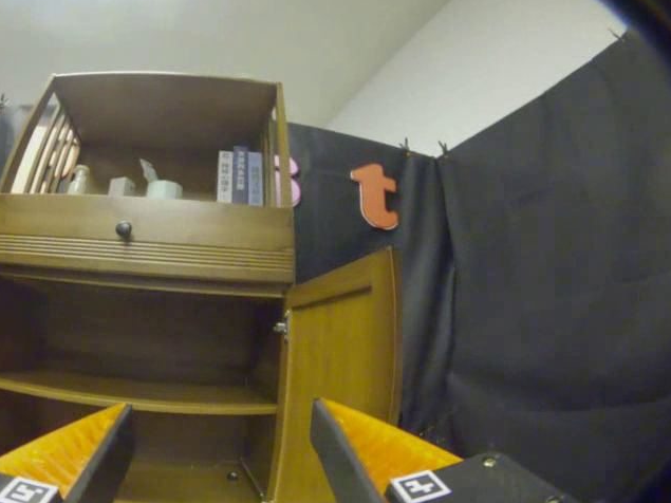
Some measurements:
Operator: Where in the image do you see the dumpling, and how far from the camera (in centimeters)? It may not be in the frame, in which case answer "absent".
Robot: absent
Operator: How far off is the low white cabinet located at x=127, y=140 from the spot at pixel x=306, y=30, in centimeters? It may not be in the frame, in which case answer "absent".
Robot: absent
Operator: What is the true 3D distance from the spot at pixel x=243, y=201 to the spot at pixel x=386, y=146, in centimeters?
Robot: 86.5 centimeters
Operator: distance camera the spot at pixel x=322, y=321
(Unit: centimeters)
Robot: 41.9 centimeters
